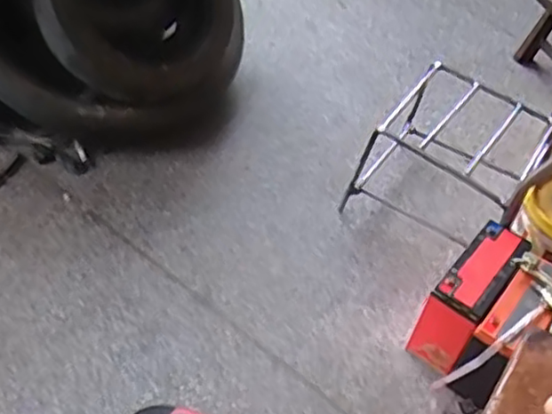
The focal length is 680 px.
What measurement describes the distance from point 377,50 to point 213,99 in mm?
454

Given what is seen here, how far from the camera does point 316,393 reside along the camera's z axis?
1.005m

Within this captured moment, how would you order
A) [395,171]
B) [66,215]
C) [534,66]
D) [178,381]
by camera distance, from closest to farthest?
1. [178,381]
2. [66,215]
3. [395,171]
4. [534,66]

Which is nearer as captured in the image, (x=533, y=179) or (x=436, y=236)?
(x=533, y=179)

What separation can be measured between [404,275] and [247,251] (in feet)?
0.911

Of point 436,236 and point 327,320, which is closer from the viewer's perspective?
point 327,320

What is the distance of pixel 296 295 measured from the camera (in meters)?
1.129

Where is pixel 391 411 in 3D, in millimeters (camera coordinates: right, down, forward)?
(173, 307, 1009)

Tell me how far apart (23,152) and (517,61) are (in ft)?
3.825

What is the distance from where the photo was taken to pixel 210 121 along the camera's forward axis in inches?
59.80

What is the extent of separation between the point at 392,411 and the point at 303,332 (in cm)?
18.2

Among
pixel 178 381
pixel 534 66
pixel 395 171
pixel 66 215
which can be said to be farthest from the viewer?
pixel 534 66

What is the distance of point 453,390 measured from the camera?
102.4cm

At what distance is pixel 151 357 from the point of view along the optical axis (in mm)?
1028

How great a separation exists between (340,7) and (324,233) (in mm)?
804

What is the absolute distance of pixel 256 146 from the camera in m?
1.364

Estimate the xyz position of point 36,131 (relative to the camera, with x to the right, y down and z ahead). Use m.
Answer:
(-0.463, -0.145, 1.318)

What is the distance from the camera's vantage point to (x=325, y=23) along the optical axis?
1.717 m

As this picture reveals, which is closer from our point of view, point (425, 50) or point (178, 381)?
point (178, 381)

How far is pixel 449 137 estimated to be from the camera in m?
1.517

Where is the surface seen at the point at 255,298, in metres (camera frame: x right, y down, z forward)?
(-0.034, 0.150, 1.113)

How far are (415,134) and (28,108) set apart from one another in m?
0.759

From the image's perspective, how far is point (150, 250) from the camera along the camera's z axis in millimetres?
1165
